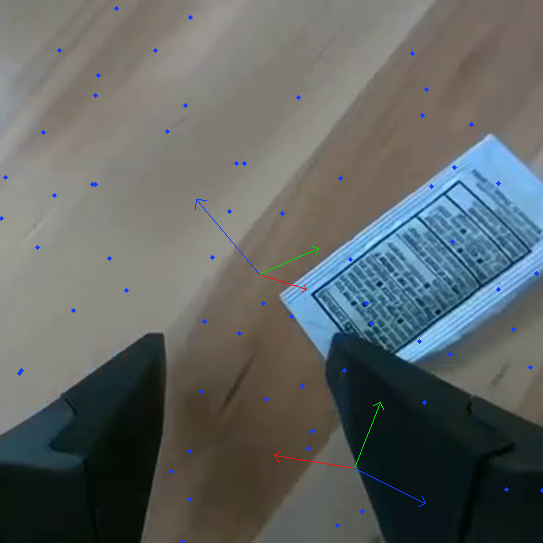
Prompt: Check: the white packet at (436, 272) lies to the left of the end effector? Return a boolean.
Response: false

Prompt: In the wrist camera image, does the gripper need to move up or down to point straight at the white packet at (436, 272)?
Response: up

